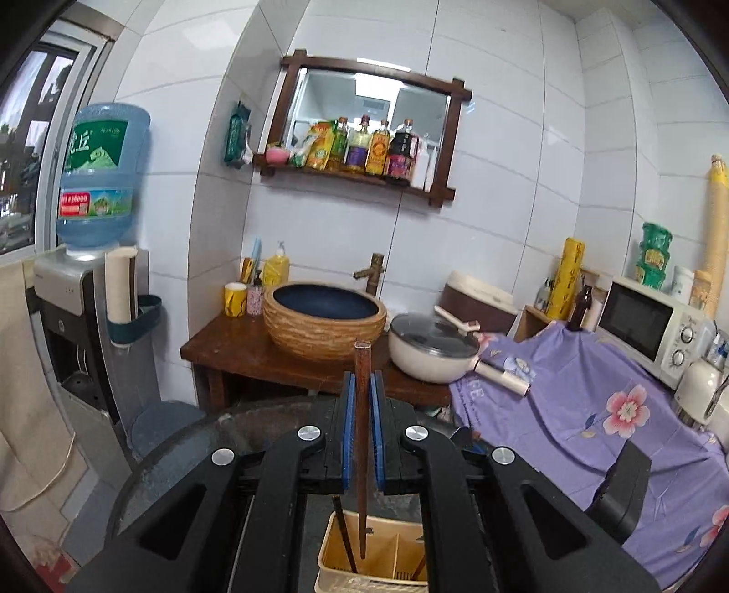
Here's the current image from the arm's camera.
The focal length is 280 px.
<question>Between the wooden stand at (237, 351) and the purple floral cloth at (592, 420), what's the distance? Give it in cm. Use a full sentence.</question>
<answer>As the crow flies, the wooden stand at (237, 351) to the purple floral cloth at (592, 420) is 110.2 centimeters.</answer>
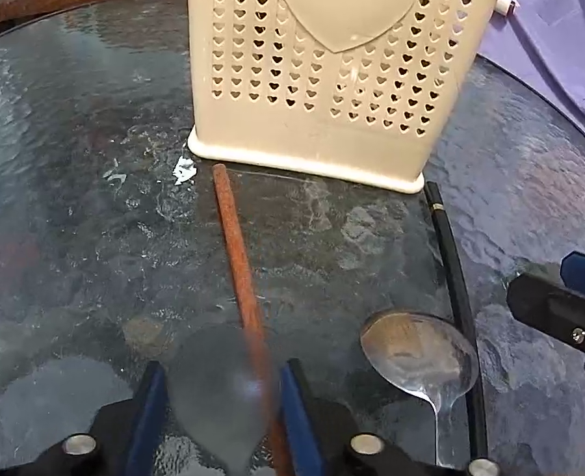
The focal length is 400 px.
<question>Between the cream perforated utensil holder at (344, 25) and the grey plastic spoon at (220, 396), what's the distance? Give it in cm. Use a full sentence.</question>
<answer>As the crow flies, the cream perforated utensil holder at (344, 25) to the grey plastic spoon at (220, 396) is 15.4 centimeters.</answer>
